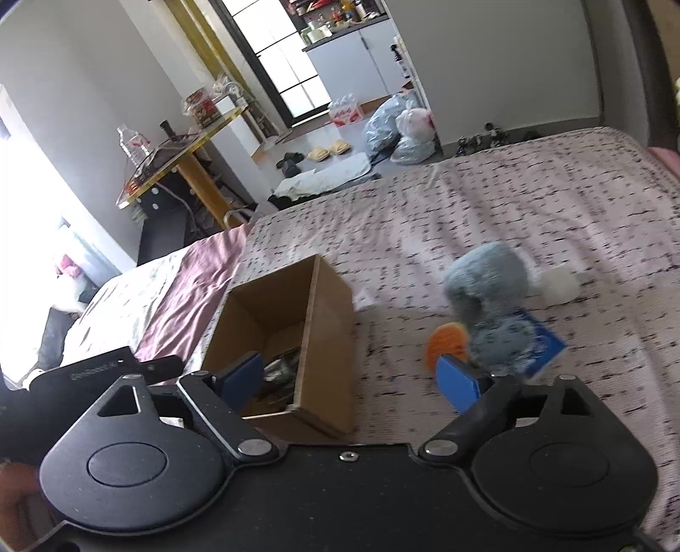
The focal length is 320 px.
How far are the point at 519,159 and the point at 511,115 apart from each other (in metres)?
1.04

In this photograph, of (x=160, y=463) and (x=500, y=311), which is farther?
(x=500, y=311)

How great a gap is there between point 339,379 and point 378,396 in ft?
0.16

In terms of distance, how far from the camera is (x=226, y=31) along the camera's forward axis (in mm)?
2233

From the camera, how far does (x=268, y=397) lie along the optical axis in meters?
0.33

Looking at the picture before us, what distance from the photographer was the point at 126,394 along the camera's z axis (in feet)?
0.23

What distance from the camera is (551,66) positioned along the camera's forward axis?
0.95m

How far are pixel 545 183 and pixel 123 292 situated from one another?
4.025 ft

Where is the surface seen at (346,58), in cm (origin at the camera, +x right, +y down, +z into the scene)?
(-2.1, -174.2, 205.7)

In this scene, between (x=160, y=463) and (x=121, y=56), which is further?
(x=121, y=56)

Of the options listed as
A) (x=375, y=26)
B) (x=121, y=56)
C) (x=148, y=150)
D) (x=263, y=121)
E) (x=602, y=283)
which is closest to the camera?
(x=602, y=283)

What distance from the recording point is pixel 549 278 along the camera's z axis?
286mm

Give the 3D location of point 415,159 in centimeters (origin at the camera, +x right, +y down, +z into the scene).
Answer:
(32.4, -59.4, 145.5)

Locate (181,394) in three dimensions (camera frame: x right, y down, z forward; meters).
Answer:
(-0.047, 0.032, 0.077)

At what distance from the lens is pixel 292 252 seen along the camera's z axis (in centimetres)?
58.1

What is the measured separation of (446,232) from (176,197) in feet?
3.98

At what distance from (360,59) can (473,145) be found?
4.835ft

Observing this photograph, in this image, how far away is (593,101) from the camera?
1.00m

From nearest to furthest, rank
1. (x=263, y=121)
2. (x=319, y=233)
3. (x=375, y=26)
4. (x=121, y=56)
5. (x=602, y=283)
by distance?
1. (x=602, y=283)
2. (x=319, y=233)
3. (x=121, y=56)
4. (x=375, y=26)
5. (x=263, y=121)

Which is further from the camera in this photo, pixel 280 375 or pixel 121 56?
pixel 121 56

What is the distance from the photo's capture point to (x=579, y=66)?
898 millimetres

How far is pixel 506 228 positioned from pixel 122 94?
1994mm

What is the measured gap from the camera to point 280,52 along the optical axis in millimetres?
2437
